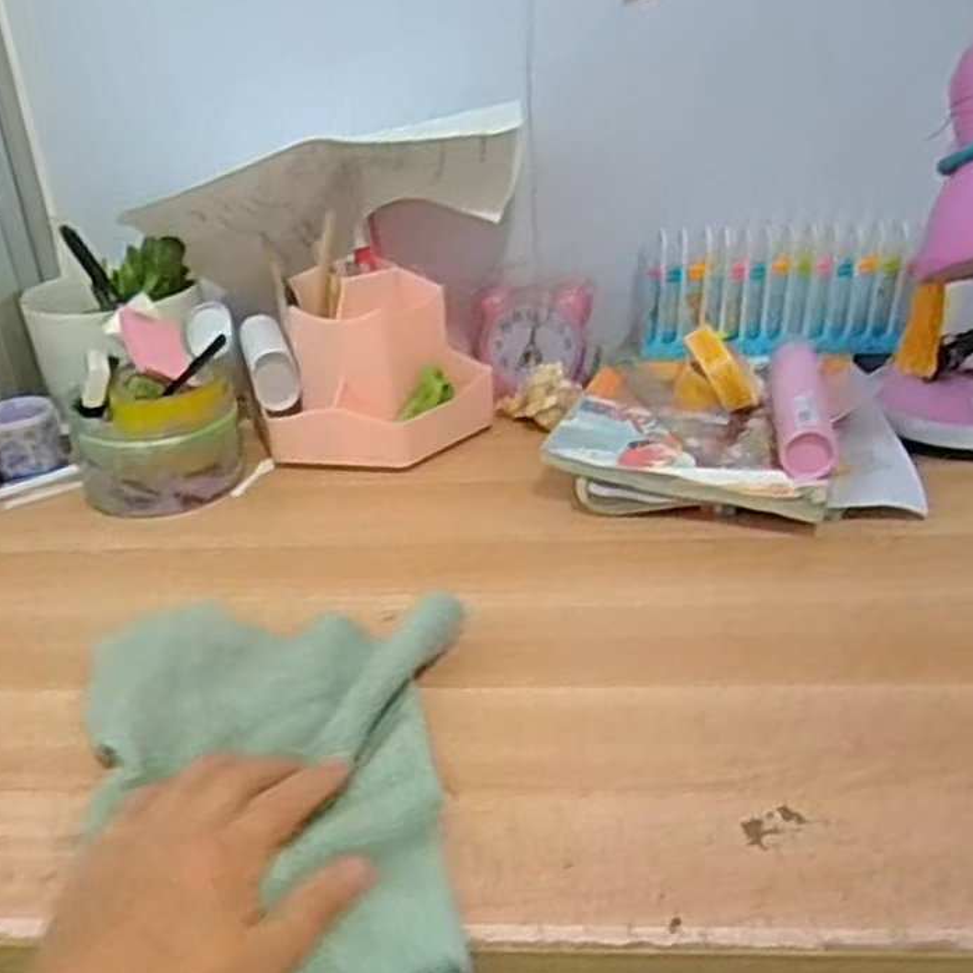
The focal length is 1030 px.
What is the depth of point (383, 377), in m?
0.713
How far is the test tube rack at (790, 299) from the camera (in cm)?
81.4
